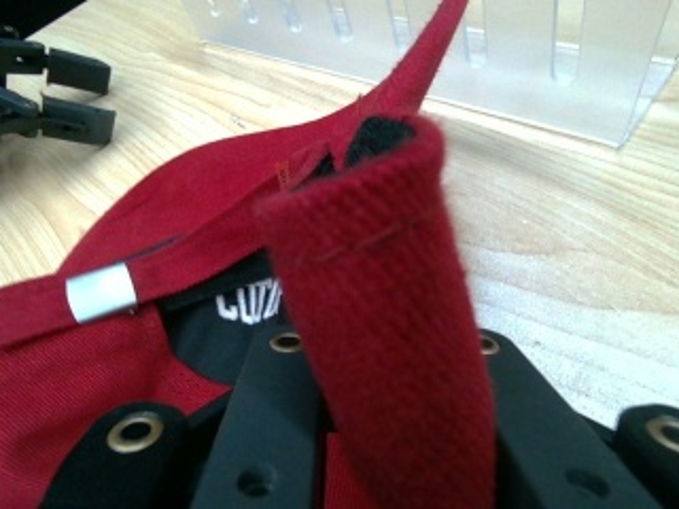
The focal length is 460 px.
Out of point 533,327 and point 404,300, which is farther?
point 533,327

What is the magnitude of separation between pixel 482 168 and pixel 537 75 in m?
0.044

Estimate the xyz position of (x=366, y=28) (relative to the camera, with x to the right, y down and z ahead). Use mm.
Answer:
(14, -117, 238)

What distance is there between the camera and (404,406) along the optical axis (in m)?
0.055

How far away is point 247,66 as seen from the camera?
1.024ft

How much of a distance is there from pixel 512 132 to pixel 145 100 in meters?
0.244

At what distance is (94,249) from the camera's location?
211mm

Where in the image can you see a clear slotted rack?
(508,54)

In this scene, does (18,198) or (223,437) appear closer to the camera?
(223,437)

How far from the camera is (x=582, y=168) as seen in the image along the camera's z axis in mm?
200

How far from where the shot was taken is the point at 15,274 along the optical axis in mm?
244

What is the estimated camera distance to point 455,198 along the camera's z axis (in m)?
0.206

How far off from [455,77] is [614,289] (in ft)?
0.402

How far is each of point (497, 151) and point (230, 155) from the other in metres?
0.130

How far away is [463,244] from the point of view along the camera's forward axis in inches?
7.53

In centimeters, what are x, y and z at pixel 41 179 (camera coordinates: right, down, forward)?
(-19.4, -4.9, 29.1)

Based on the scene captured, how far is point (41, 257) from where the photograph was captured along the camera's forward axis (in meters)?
0.247

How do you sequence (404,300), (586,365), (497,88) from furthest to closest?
1. (497,88)
2. (586,365)
3. (404,300)
